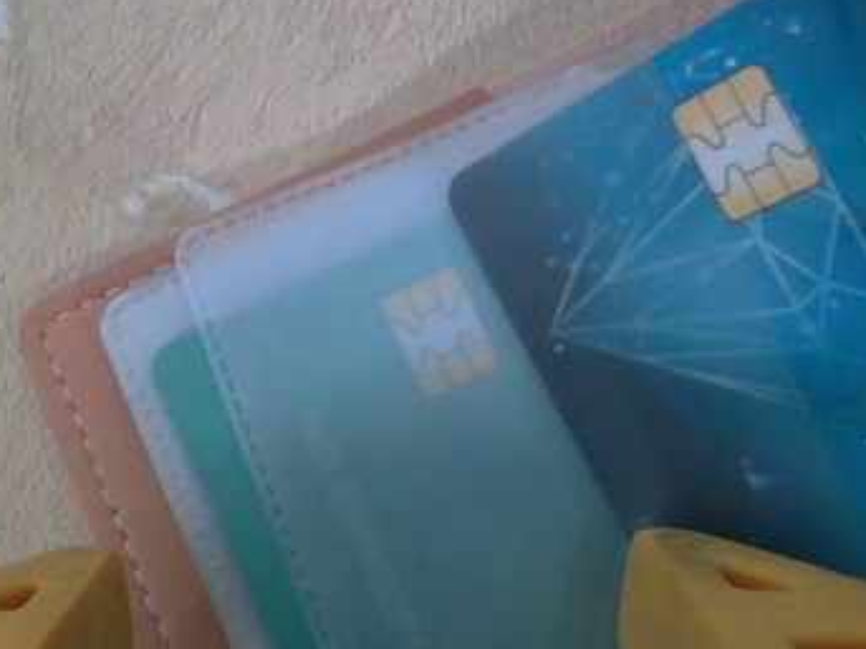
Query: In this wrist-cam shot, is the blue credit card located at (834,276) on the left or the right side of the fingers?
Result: Looks like right.
